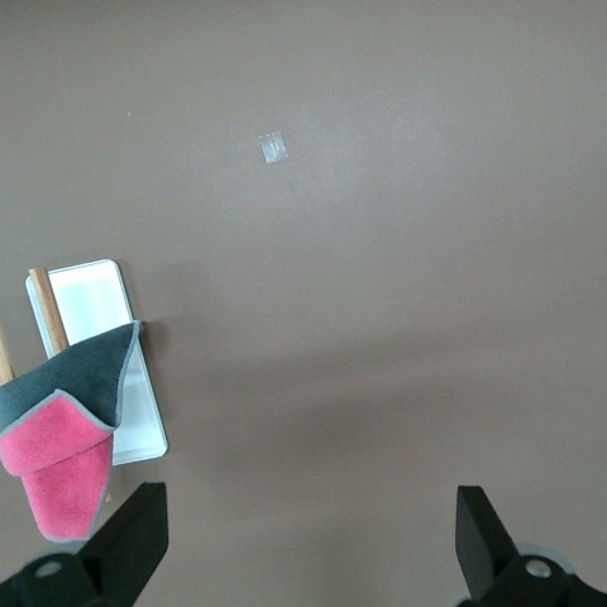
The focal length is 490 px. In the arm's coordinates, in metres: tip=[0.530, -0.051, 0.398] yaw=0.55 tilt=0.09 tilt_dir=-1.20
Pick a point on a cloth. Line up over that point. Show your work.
Cloth: at (58, 414)
Spot straight below the gripper: (342, 301)
Offset right in the image ≈ -0.260 m
Offset up in the image ≈ -0.078 m
Image right, in the arm's axes = (cos(yaw), sin(yaw)) = (cos(0.55), sin(0.55)) = (0.853, 0.523)
Image up, in the arm's axes = (-sin(yaw), cos(yaw)) = (-0.523, 0.853)
Move = offset right × image right + offset up × image up = -0.260 × (0.853, 0.523) + (-0.078) × (-0.523, 0.853) = (-0.181, -0.203) m
Target = tip + move = (0.530, -0.051) + (-0.181, -0.203) = (0.349, -0.254) m
Distance to move = √((-0.181)² + (-0.203)²) = 0.272 m
Lined up before moving (within 0.02 m)? 0.272 ≥ 0.02, so no
